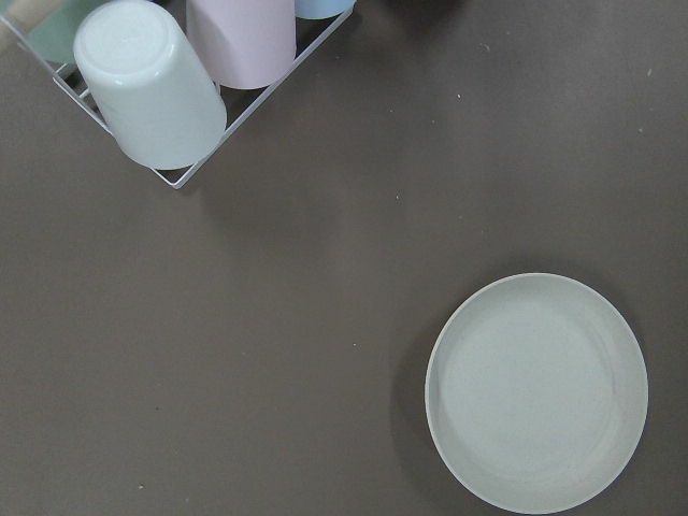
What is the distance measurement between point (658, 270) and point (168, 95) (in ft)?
1.470

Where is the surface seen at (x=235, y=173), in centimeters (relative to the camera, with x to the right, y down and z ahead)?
(-9.3, -7.5, 42.7)

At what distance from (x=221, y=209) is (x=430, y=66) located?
0.747 feet

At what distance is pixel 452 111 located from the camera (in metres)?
0.454

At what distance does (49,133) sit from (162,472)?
0.959ft

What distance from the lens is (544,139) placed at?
1.519ft

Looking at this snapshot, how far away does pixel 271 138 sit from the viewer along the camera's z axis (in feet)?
1.421

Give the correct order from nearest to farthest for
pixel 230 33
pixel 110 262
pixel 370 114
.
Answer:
1. pixel 230 33
2. pixel 110 262
3. pixel 370 114

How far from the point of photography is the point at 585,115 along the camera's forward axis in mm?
469

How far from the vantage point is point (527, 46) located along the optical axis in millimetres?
467

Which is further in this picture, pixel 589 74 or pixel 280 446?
pixel 589 74

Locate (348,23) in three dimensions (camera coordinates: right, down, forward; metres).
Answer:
(0.004, -0.213, 0.449)

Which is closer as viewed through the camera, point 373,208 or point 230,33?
point 230,33

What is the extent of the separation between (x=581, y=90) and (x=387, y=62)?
0.186 metres

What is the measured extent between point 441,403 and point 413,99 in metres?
0.270

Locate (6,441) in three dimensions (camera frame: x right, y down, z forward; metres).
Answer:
(-0.266, 0.142, 0.391)

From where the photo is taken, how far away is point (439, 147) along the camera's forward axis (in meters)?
0.450

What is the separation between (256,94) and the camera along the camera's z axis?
0.433m

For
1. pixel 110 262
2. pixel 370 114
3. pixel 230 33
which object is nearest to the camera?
pixel 230 33

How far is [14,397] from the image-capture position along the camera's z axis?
1.293 feet

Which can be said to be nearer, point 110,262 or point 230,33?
point 230,33

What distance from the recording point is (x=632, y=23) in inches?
18.99

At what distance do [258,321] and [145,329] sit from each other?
91 millimetres
